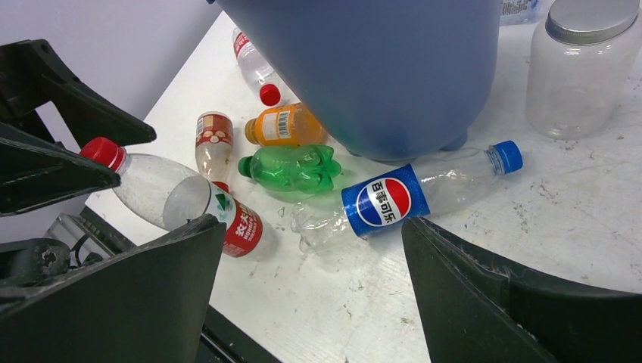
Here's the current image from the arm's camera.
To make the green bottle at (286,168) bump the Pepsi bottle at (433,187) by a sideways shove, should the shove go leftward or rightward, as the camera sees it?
rightward
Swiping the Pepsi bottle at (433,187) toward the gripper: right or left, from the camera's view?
left
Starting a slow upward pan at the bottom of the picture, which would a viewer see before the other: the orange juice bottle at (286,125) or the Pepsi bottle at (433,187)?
the Pepsi bottle
